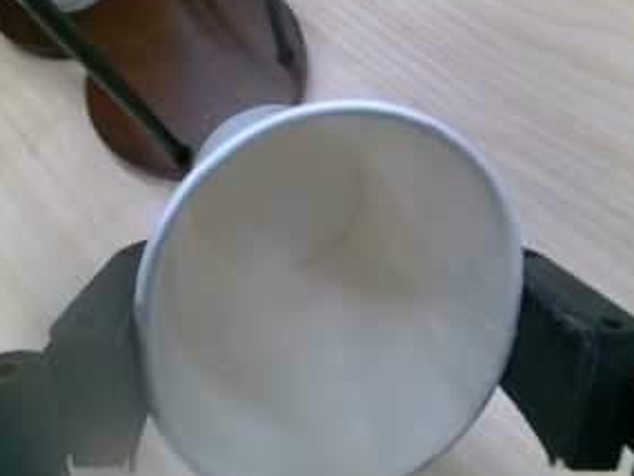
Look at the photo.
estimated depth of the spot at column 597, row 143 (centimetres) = 20.4
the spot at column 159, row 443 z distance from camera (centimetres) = 18.8
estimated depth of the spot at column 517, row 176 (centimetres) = 20.3
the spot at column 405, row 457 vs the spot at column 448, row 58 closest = spot at column 405, row 457
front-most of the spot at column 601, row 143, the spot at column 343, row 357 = spot at column 343, row 357
